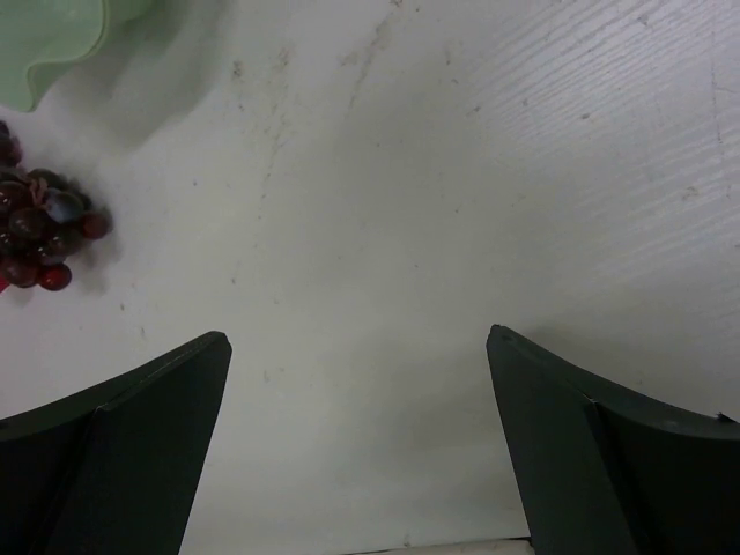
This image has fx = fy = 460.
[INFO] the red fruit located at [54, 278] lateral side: Left
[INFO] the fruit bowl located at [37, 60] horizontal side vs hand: Left
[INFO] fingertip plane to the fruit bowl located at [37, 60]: 0.13 metres
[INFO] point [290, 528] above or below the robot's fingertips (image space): Below
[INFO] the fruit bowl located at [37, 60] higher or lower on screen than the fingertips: Higher
